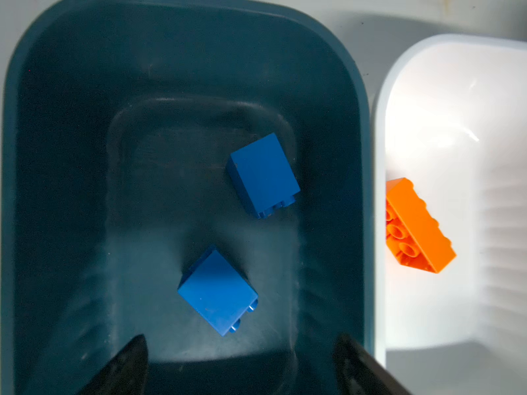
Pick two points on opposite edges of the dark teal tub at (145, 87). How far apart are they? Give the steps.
Physical span ≈ 16.4 cm
Opposite edges: (2, 197), (371, 197)
Span in the image = 371 - 2 = 369 px
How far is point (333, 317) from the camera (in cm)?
13.2
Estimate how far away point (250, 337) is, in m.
0.165
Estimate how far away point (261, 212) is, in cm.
14.1
